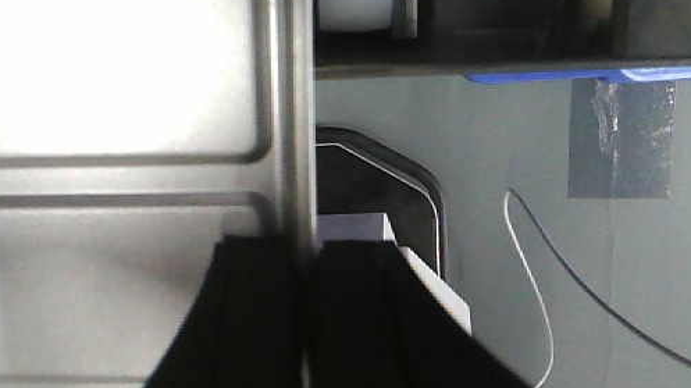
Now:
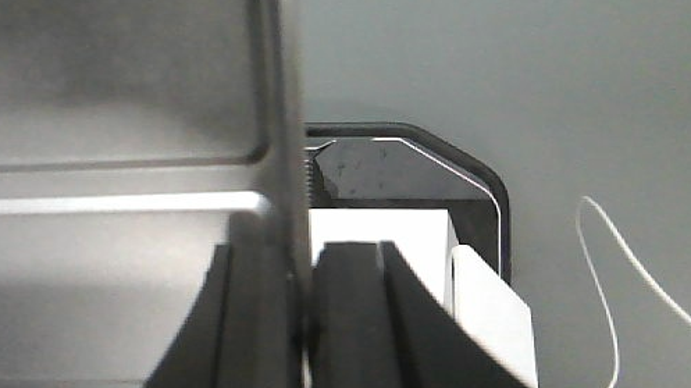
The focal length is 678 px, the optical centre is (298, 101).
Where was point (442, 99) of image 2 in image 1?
[380, 101]
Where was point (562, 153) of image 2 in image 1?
[498, 152]
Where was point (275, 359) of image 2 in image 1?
on the gripper
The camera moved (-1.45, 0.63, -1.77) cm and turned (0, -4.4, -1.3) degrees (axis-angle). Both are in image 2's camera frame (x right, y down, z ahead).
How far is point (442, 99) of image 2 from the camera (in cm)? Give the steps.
Same point in image 1: (380, 101)
Lens distortion: small
With the camera's turn undone = (380, 101) rotated by (0, 4.4, 1.3) degrees = (433, 103)
Shift in x = 433 − 442 = -9 px, too small to triangulate
Estimated depth ≈ 92.5 cm
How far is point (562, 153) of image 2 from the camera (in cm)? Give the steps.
Same point in image 1: (498, 152)
Lens distortion: small
With the camera's turn undone = (498, 152) rotated by (0, 4.4, 1.3) degrees = (555, 159)
Shift in x = 555 − 562 = -7 px, too small to triangulate
Estimated depth ≈ 92.3 cm
